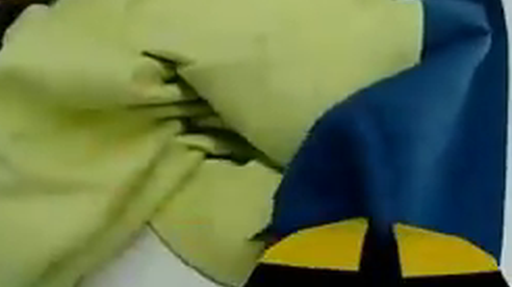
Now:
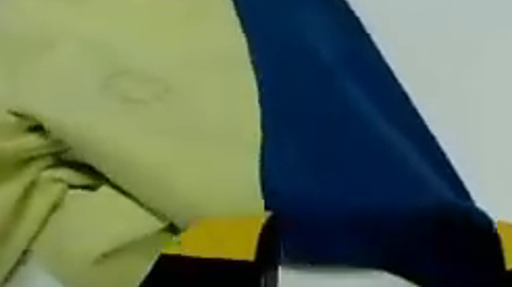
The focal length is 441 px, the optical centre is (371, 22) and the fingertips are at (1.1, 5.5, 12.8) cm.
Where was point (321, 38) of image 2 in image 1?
[477, 34]
